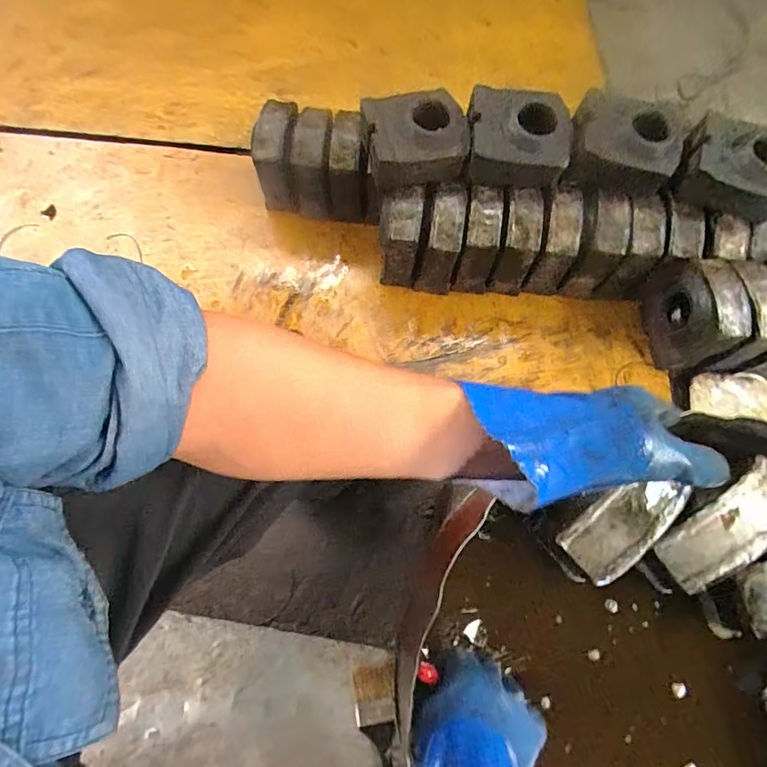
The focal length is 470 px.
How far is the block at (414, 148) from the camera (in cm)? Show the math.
Edge pixels: (369, 147), (469, 130)
Actual span ≈ 18.9 cm
Span in the image = √((469 − 369)² + (147 − 130)²) = 101 px
Distance = focal length × actual span / span in the image = 470 × 18.9 / 101 = 88.0 cm
